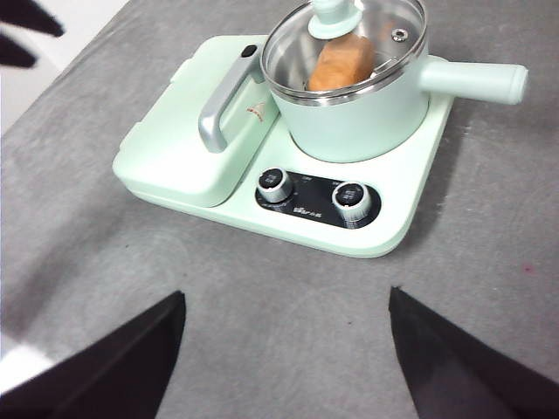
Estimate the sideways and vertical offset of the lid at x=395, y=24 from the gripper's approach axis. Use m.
0.098 to the right; 0.098 up
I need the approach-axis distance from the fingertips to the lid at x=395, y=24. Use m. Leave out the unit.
0.291
